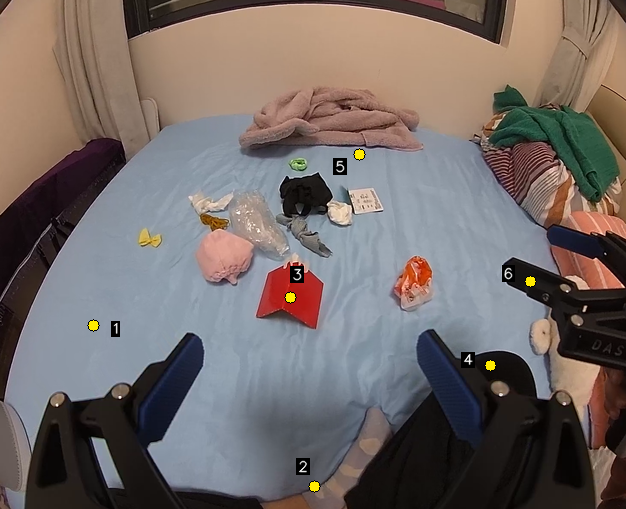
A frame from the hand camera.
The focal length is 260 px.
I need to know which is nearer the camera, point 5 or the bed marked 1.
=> bed marked 1
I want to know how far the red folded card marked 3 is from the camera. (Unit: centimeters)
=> 38.5
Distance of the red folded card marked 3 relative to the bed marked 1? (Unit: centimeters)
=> 42.6
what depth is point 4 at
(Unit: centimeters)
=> 26.8
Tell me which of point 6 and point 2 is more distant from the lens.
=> point 2
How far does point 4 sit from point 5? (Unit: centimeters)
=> 67.2
